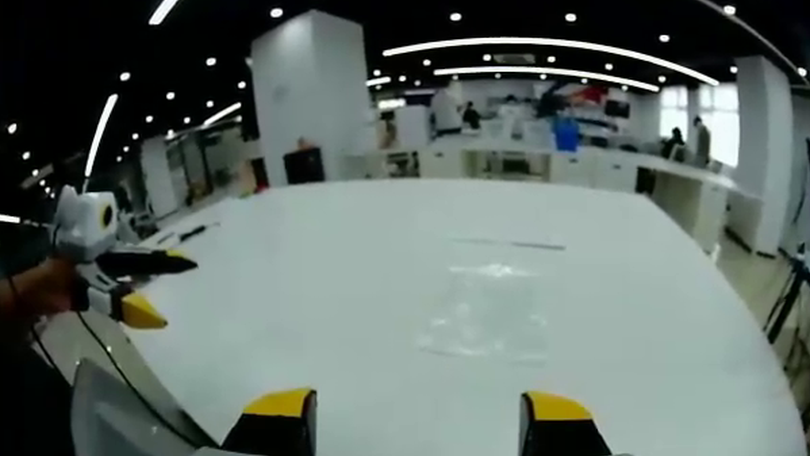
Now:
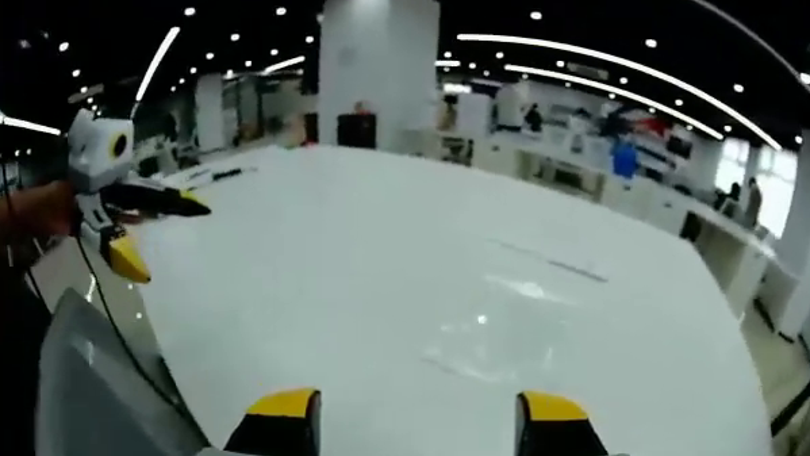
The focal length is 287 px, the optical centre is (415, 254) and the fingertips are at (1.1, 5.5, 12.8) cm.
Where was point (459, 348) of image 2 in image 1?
[444, 334]
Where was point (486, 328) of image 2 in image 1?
[468, 312]
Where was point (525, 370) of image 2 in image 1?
[511, 339]
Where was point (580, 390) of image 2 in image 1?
[571, 350]
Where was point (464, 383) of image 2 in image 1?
[456, 362]
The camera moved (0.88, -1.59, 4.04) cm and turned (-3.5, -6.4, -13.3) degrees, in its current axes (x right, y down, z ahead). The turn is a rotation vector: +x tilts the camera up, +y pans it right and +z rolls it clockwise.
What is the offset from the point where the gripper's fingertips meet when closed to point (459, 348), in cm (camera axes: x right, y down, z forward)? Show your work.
Same point in image 1: (444, 334)
Lens distortion: too large to triangulate
Depth ≈ 32.7 cm
Right of the camera ≈ 5.2 cm
Down from the camera ≈ 11.3 cm
From the fingertips = (right, down, depth) - fingertips = (5.2, 11.3, 32.7) - (1.1, 5.5, 12.8) = (4.1, 5.8, 19.9) cm
If I closed now, would that point be between the fingertips? no
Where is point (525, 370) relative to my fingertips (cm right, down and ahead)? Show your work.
Same point in image 1: (511, 339)
Lens distortion: too large to triangulate
Depth ≈ 29.9 cm
Right of the camera ≈ 12.9 cm
Down from the camera ≈ 13.6 cm
From the fingertips = (right, down, depth) - fingertips = (12.9, 13.6, 29.9) - (1.1, 5.5, 12.8) = (11.8, 8.1, 17.1) cm
If I closed now, would that point be between the fingertips? no
